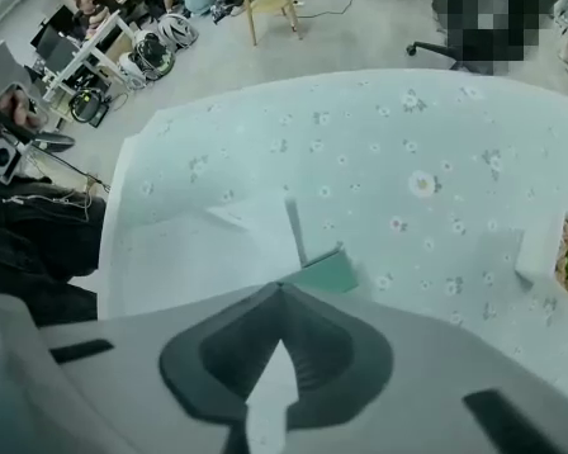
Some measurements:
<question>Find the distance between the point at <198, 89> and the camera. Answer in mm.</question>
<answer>Maybe 1203 millimeters.</answer>
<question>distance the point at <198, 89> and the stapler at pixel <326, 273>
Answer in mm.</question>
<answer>They're about 1720 millimeters apart.</answer>
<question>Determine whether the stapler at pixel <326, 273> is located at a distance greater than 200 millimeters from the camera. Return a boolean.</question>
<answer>false</answer>
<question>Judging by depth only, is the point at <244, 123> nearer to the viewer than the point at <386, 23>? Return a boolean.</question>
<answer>true</answer>
